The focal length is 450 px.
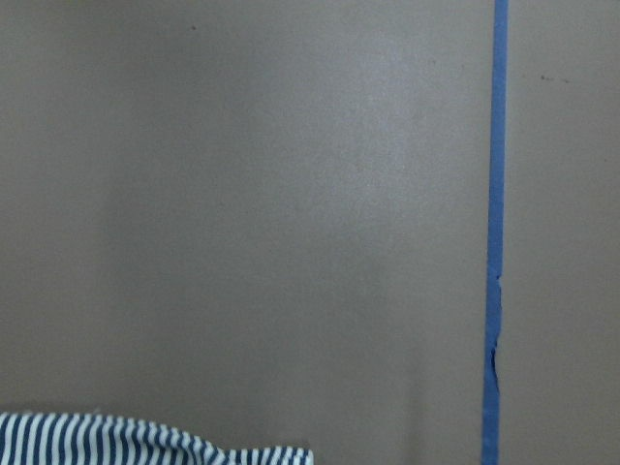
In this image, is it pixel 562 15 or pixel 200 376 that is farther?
pixel 562 15

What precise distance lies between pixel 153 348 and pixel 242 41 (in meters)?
0.209

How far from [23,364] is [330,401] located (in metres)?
0.172

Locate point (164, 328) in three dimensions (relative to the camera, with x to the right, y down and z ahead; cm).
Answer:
(-8.5, 5.6, 25.9)

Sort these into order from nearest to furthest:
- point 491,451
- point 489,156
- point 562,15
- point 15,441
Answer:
1. point 15,441
2. point 491,451
3. point 489,156
4. point 562,15

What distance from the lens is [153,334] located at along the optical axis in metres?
0.257

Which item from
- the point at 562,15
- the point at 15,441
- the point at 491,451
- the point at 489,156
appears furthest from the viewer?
the point at 562,15

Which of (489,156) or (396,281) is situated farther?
(489,156)

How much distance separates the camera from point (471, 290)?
10.99 inches

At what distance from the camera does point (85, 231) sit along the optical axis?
0.268 meters

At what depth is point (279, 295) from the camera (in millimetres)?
269

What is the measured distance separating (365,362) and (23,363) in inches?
7.56

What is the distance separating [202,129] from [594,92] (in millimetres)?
278

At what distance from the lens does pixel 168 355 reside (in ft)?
0.837

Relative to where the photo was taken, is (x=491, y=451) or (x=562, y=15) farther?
(x=562, y=15)

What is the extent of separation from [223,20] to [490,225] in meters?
0.228

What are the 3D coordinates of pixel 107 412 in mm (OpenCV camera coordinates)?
(-112, 99, 245)

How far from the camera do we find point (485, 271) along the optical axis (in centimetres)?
28.3

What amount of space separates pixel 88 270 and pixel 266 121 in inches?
5.63

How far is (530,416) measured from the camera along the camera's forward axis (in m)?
0.264

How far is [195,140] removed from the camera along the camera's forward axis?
28.8cm

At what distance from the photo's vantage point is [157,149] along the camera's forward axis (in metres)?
0.284

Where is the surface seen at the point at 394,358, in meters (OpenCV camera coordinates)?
(0.049, 0.076, 0.265)
